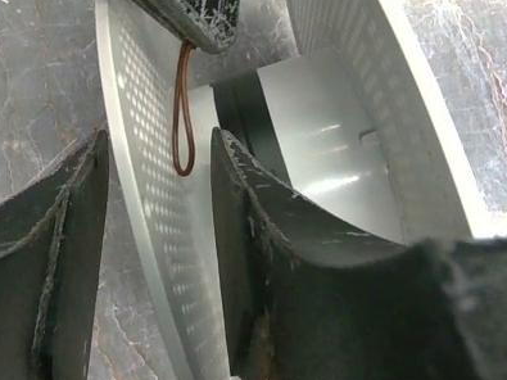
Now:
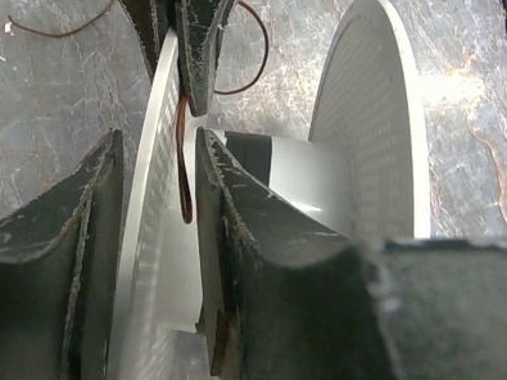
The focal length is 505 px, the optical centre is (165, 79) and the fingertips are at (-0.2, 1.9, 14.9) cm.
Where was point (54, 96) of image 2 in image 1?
[64, 39]
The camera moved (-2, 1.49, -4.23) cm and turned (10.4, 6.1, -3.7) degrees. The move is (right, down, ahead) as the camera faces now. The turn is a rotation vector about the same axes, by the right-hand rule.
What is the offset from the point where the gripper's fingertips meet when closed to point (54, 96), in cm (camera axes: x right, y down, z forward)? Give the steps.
In image 1: (64, 39)
Lens distortion: small
Without the rotation = (64, 39) rotated by (-10.4, -6.1, 3.7) degrees = (6, 123)
Shift in x = 6 - 54 = -48 px
Pixels from centre = 6 - 165 = -159 px
Depth = (focal length * move right - pixels from centre * move ahead) / shift = (505 * (-2) - (-159) * (-4.23)) / (-48) = (-1010 - 672.57) / (-48) = -1682.57 / (-48) = 35.1 cm
Right of the camera = (x - centre x) * depth / focal length = (54 - 165) * 35.1 / 505 = -7.7 cm
Down from the camera = (y - centre y) * depth / focal length = (96 - 79) * 35.1 / 505 = 1.2 cm
Offset = (right, down, depth) - fingertips = (-7.7, 1.2, 35.1) - (-0.2, 1.9, 14.9) = (-7.5, -0.7, 20.2) cm
Between the fingers? no
